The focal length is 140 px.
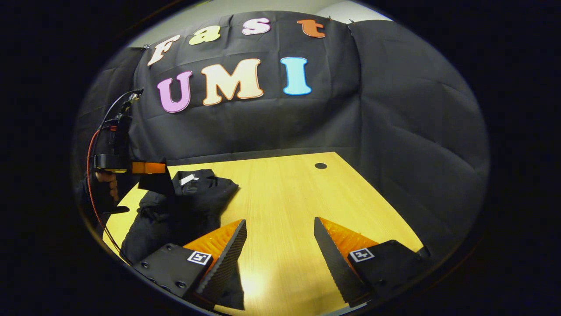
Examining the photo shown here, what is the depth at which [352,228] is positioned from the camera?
11.66 inches

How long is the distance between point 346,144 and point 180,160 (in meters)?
1.172

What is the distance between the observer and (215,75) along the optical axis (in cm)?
60.2

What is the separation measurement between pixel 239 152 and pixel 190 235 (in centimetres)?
68.2

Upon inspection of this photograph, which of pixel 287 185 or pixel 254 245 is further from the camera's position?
pixel 287 185

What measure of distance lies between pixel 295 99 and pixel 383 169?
0.730 metres

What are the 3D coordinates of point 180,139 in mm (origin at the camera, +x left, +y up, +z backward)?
(650, 240, -782)

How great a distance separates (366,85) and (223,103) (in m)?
0.913

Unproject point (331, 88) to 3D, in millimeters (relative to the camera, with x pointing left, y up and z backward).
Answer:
(-324, 570, -705)

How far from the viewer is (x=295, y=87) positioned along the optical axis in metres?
0.692

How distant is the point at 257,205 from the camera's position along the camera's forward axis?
0.399 m

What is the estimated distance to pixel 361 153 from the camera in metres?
0.940

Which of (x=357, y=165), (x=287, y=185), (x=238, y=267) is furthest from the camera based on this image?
(x=357, y=165)

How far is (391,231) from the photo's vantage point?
0.255 m

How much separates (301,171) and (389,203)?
0.701m

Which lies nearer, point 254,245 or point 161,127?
point 254,245

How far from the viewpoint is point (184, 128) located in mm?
753

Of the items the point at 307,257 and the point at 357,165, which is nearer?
the point at 307,257

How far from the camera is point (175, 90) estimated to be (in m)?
0.603

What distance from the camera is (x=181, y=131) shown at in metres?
0.758

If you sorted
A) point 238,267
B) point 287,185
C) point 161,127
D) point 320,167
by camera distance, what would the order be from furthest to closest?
point 161,127 → point 320,167 → point 287,185 → point 238,267

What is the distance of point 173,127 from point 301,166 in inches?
33.92

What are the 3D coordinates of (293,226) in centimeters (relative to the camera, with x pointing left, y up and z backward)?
(-3.7, -14.8, -32.2)
